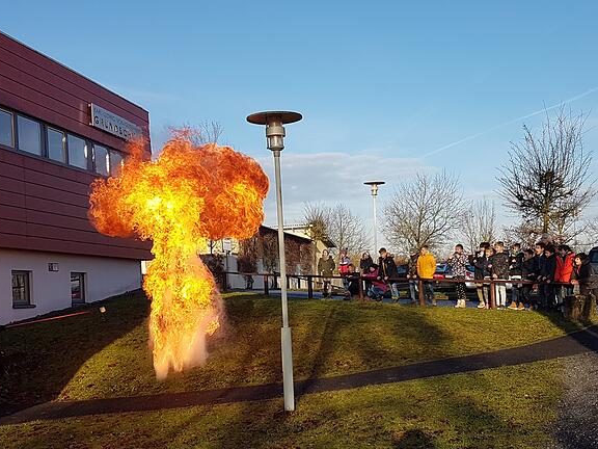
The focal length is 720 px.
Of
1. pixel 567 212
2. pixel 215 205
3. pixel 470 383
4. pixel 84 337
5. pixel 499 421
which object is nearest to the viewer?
pixel 499 421

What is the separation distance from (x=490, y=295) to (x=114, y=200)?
10.7 m

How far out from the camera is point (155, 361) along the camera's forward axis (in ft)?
41.1

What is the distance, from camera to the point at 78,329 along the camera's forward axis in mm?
16258

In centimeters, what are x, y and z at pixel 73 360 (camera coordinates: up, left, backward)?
(-267, 444, -1395)

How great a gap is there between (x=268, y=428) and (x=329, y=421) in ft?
2.44

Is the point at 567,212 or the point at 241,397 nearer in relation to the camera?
the point at 241,397

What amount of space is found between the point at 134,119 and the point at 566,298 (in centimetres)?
1620

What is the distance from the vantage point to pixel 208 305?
12869 millimetres

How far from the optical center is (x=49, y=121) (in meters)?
20.2

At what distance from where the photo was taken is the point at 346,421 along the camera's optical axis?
335 inches

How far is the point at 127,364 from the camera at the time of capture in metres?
13.4

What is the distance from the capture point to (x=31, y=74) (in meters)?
19.5

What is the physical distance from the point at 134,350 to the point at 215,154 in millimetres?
4570

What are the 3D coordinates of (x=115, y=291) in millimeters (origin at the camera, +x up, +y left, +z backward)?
(-2284, 6247, -24228)

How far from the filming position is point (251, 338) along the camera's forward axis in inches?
572

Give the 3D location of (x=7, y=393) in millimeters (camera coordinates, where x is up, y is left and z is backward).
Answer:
(-2969, 5121, -12415)

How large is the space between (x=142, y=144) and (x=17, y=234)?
659 centimetres

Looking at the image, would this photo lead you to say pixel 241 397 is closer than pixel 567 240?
Yes

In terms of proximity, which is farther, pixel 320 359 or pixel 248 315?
pixel 248 315

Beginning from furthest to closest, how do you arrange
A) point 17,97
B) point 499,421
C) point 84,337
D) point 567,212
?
point 567,212 → point 17,97 → point 84,337 → point 499,421

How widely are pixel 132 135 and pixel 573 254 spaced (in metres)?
15.1

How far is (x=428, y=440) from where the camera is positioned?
24.7 ft
